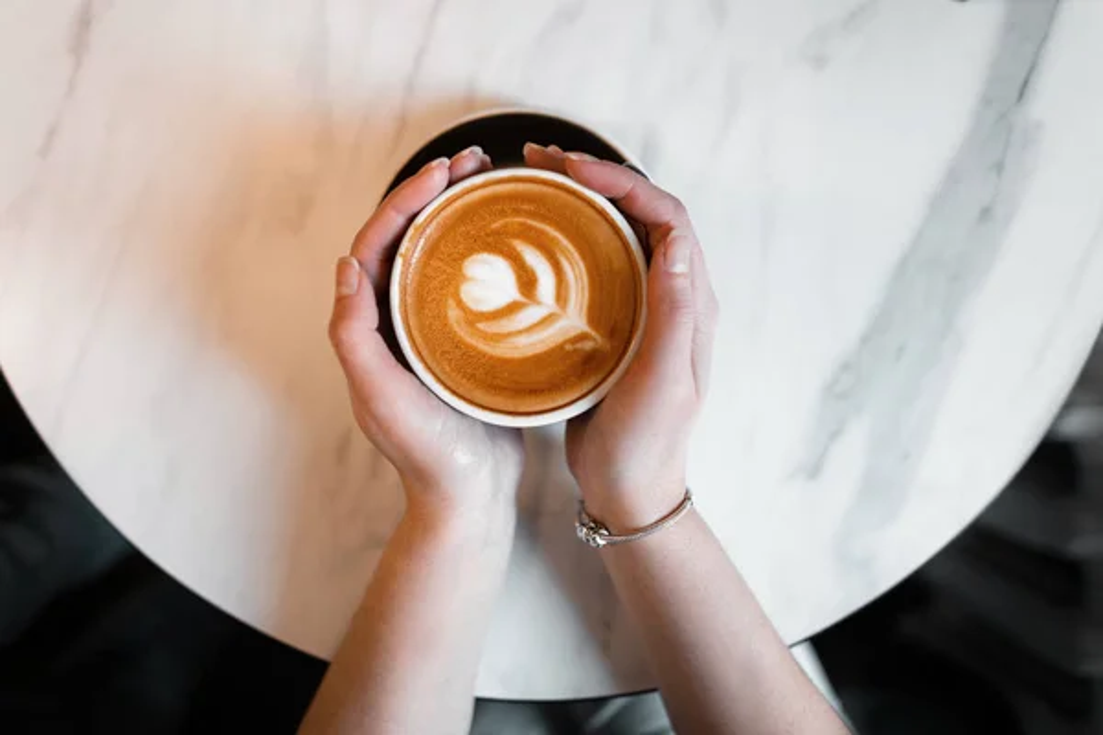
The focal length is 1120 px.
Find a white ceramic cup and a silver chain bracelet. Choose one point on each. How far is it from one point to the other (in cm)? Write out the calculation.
White ceramic cup: at (460, 399), depth ≈ 43.8 cm
Silver chain bracelet: at (607, 537), depth ≈ 47.8 cm
Difference across the image ≈ 8.4 cm
Depth difference = 47.8 - 43.8 = 4.0 cm
Total distance = sqrt(difference across the image^2 + depth difference^2) = sqrt(8.4^2 + 4.0^2) = 9.3 cm
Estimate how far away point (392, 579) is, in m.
0.475
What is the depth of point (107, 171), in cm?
47.4
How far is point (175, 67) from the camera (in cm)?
47.2
